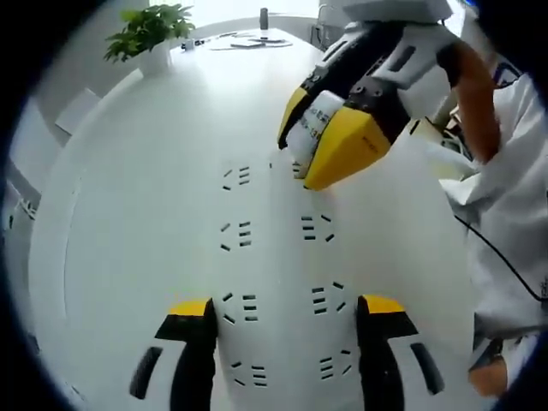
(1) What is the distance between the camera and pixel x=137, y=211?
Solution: 15.4 centimetres.
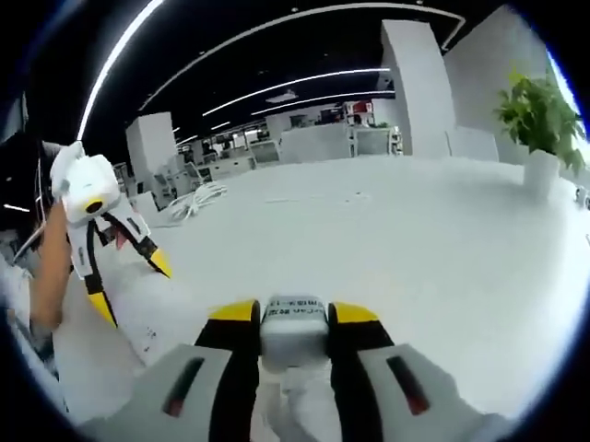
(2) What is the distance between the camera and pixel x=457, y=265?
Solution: 14.9 centimetres.
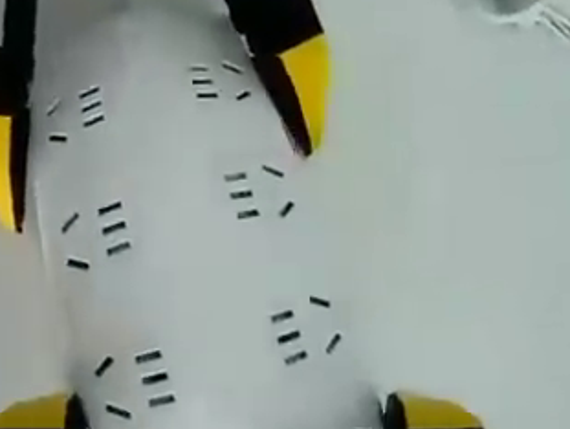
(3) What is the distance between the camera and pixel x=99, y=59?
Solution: 13.5 centimetres.
